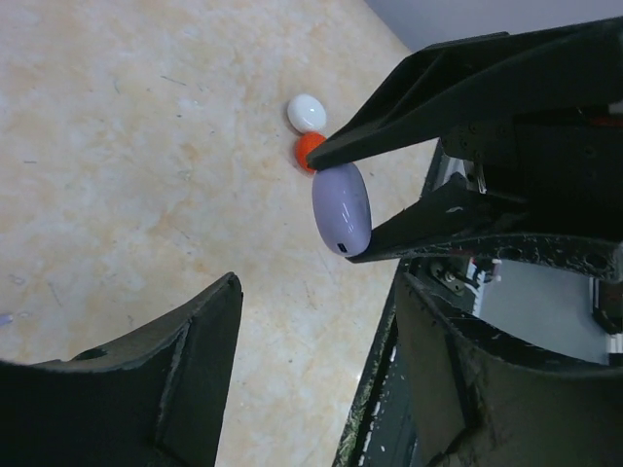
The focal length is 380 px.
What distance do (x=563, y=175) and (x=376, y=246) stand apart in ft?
0.287

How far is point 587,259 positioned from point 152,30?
416 mm

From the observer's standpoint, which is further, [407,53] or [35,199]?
[407,53]

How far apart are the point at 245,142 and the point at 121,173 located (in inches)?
5.16

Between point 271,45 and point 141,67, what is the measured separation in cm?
16.9

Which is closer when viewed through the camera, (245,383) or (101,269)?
(101,269)

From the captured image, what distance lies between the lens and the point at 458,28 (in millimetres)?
631

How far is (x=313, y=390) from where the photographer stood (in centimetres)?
37.2

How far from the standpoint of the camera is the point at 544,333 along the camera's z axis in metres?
0.626

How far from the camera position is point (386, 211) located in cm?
50.0

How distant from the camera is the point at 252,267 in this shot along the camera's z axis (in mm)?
371

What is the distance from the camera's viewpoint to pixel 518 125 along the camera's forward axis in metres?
0.163

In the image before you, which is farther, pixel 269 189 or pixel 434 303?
pixel 269 189

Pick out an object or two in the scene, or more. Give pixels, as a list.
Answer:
- red round case (310, 151)

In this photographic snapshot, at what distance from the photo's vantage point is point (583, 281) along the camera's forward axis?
757 millimetres

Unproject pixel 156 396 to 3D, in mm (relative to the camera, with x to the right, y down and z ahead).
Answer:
(-31, 31, 73)

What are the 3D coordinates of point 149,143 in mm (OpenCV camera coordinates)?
(-153, -83, 345)

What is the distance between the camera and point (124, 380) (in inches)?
2.40
